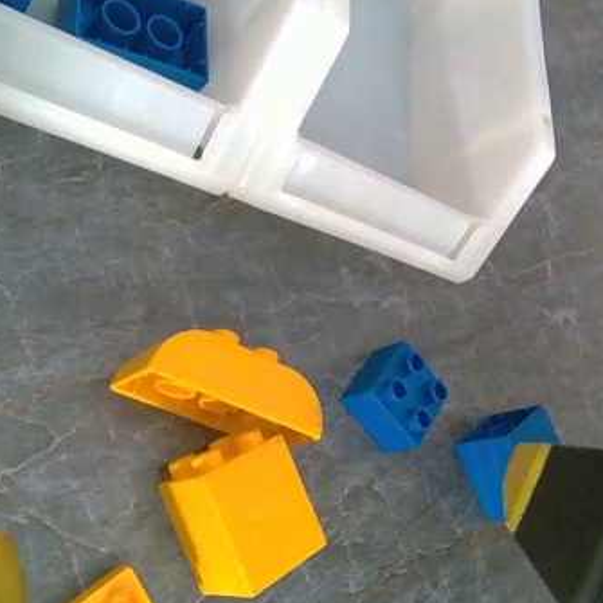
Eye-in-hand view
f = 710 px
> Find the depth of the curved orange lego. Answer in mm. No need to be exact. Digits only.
213
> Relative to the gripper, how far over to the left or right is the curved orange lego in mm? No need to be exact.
49 left
